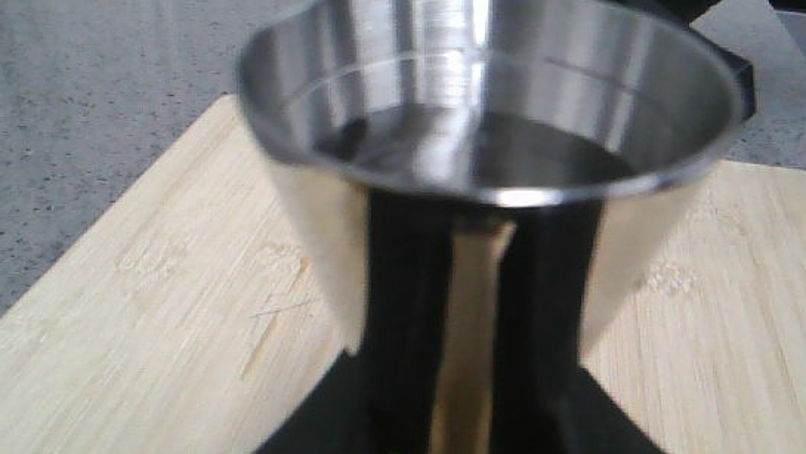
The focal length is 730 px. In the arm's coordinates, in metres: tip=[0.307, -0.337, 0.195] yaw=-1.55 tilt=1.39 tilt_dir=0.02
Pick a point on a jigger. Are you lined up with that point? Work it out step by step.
Jigger: at (488, 150)
Going straight down, the gripper lands at: (455, 364)
Error right in the picture: about 0.003 m
Error up in the picture: about -0.008 m, after correcting for the viewing angle (in raw pixels, the point is above the landing spot)
Picture right, in the arm's axes = (cos(yaw), sin(yaw)) = (cos(-1.55), sin(-1.55)) = (0.021, -1.000)
Picture up, in the arm's axes = (-sin(yaw), cos(yaw)) = (1.000, 0.021)
Move = error right * picture right + error up * picture up = 0.003 * (0.021, -1.000) + (-0.008) * (1.000, 0.021) = (-0.008, -0.003) m
New position = tip + move = (0.307, -0.337) + (-0.008, -0.003) = (0.299, -0.340) m
Distance to move = sqrt((-0.008)^2 + (-0.003)^2) = 0.009 m
Lined up (within 0.02 m)? 0.009 < 0.02, so yes
